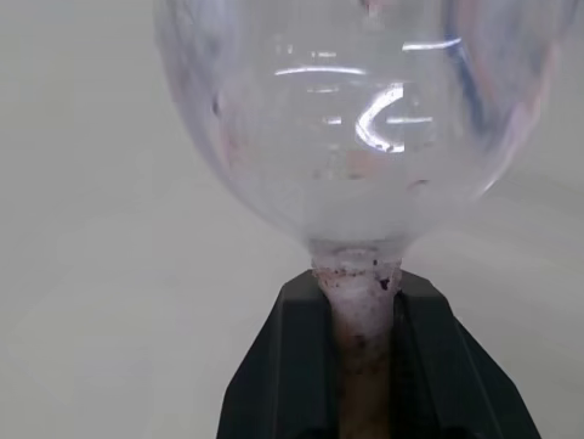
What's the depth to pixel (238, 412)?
About 0.062 m
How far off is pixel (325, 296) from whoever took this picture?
About 0.077 m
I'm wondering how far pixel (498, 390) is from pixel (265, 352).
About 0.033 m
